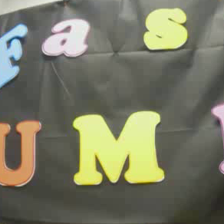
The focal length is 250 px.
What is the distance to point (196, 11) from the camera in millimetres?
1060

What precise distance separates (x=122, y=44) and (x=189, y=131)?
53.4cm

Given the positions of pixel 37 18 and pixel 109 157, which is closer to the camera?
pixel 109 157

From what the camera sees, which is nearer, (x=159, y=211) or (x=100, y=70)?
(x=159, y=211)

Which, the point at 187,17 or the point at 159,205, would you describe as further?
the point at 187,17

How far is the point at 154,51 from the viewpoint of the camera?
104.0 cm

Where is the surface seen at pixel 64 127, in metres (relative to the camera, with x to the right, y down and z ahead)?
(-0.208, 0.069, 1.041)

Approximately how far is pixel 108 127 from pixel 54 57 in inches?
18.48

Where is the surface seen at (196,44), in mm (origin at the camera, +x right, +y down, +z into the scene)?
(351, -344, 1008)

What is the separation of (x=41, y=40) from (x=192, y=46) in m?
0.73

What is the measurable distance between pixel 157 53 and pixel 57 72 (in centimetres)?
46.3

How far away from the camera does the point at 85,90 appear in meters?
1.07

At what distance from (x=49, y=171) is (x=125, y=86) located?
1.670 ft

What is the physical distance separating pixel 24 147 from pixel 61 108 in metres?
0.26

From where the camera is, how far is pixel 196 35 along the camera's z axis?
1021mm

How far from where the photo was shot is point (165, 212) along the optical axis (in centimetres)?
84.6

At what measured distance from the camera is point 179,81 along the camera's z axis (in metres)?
0.98

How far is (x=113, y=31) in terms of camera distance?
3.673ft

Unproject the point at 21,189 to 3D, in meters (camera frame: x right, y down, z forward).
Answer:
(-0.423, 0.352, 0.990)

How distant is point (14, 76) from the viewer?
1.12 meters

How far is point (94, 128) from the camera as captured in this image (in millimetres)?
1014
